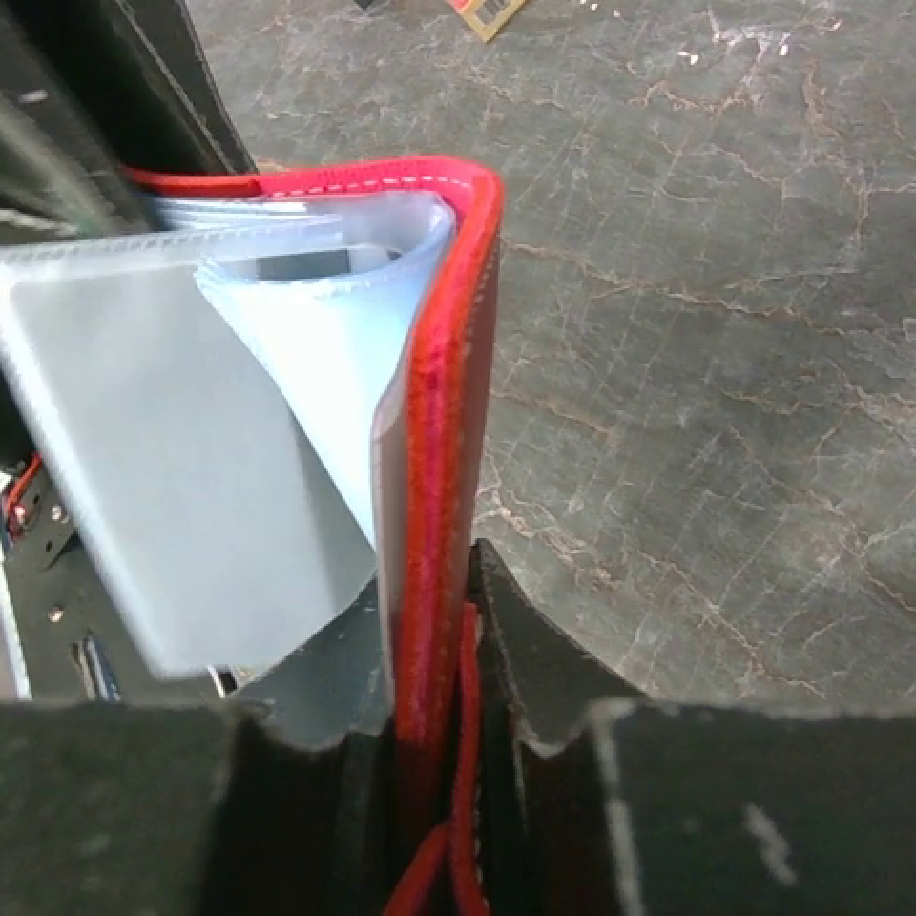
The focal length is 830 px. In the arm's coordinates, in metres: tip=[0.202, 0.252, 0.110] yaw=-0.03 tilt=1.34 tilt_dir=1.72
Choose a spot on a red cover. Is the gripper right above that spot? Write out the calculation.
Red cover: pixel (451, 338)
Where the gripper would land: (441, 553)
Offset right in the picture ≈ 0.048 m
Offset up in the picture ≈ -0.003 m
Picture right, in the arm's axes = (cos(yaw), sin(yaw)) = (cos(-0.03), sin(-0.03)) = (1.000, -0.030)
Picture up, in the arm's axes = (-sin(yaw), cos(yaw)) = (0.030, 1.000)
Move = offset right × picture right + offset up × picture up = 0.048 × (1.000, -0.030) + (-0.003) × (0.030, 1.000) = (0.048, -0.004) m
Target = tip + move = (0.202, 0.252) + (0.048, -0.004) = (0.250, 0.248) m
Distance to move = √(0.048² + (-0.004)²) = 0.048 m
Lined up (within 0.02 m)? 0.048 ≥ 0.02, so no
